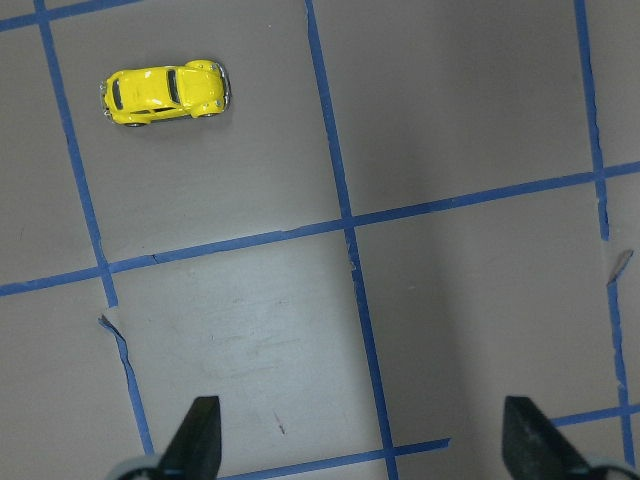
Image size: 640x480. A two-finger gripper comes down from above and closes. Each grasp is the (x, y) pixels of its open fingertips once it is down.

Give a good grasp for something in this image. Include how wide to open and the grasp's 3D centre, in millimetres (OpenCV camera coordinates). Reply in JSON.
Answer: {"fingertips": [[158, 59], [171, 130]], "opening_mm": 64, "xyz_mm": [-147, -132, 425]}

